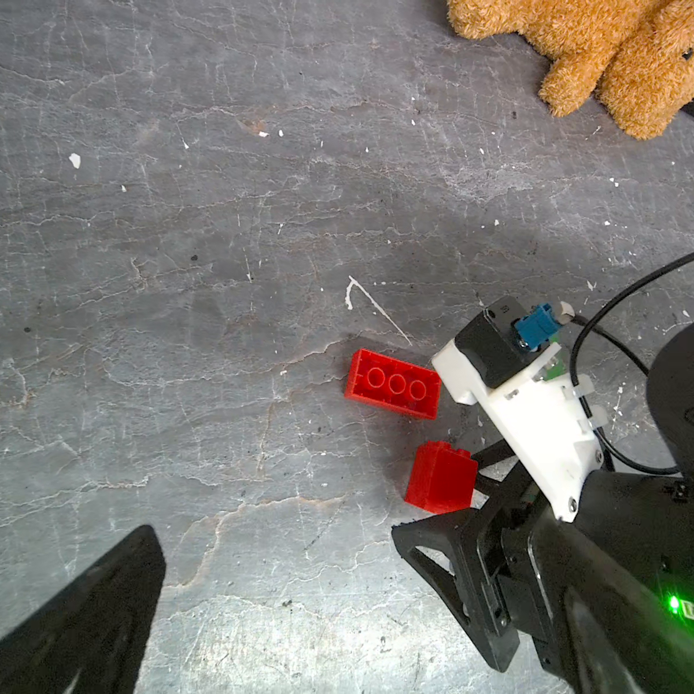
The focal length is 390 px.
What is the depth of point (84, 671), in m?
0.075
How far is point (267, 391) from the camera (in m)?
0.263
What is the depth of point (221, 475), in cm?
24.4
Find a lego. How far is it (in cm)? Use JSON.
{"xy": [390, 384], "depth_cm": 27.5}
